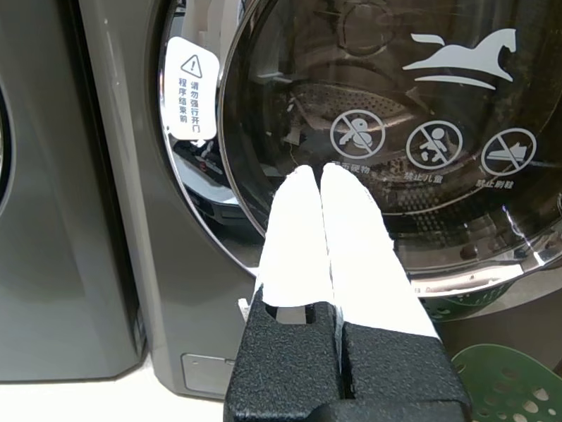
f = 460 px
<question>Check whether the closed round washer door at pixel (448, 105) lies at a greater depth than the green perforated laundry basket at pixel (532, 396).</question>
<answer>No</answer>
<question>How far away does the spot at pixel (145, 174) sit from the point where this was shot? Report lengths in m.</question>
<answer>0.495 m</answer>
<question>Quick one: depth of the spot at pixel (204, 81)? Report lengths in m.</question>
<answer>0.404 m</answer>
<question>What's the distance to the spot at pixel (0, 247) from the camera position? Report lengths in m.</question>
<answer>0.582 m</answer>
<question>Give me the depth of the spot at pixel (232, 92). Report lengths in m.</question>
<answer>0.411 m</answer>
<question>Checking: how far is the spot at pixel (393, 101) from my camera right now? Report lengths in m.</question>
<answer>0.418 m</answer>
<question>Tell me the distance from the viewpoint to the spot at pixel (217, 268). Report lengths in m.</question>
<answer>0.577 m</answer>
